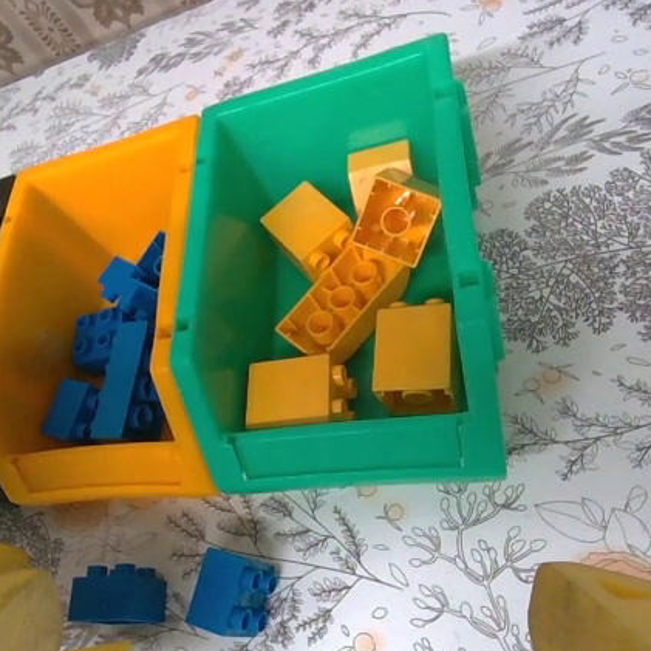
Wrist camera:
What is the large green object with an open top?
It is a plastic storage bin.
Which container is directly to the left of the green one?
The orange bin
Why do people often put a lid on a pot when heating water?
A lid traps heat and steam, so the water boils faster.
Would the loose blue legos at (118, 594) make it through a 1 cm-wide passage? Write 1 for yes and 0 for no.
0
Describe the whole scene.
Two open plastic bins sit side by side on a white surface with a botanical pattern, with toy building bricks sorted into them by color. The orange bin holds blue bricks and the green bin holds yellow ones. Two more blue bricks lie loose in front of the bins, and yellowish gripper fingers show at the lower edges.
